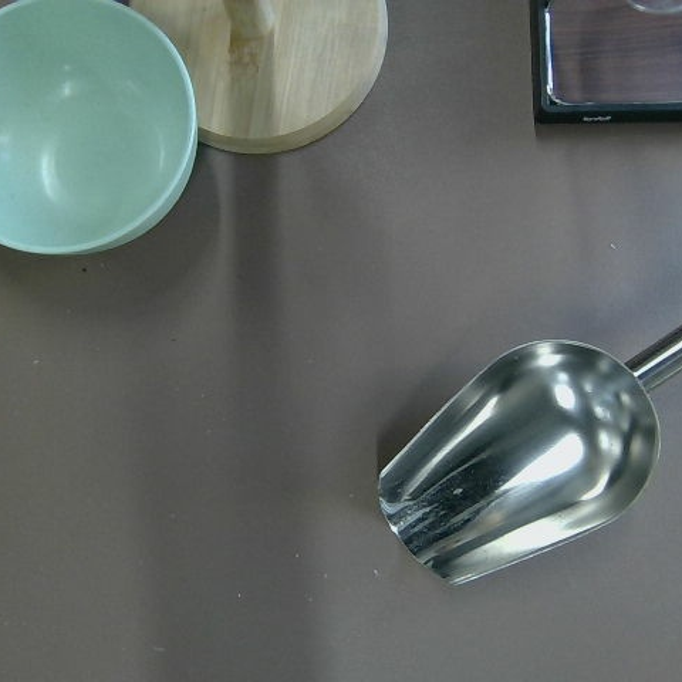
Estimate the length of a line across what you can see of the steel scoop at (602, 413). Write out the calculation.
True size ≈ 8.2 cm
Endpoints: (570, 341), (638, 494)
Size in the image = √((638 − 570)² + (494 − 341)²) = 167 px
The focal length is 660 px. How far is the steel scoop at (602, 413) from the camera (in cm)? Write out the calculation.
Depth = focal length × true size ÷ size in the image = 660 × 8.2 ÷ 167 = 32.4 cm
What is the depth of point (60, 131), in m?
0.371
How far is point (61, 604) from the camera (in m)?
0.356
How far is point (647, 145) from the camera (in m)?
0.380
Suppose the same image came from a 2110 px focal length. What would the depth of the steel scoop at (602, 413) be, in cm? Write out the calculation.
Depth = focal length × true size ÷ size in the image = 2110 × 8.2 ÷ 167 = 103.6 cm
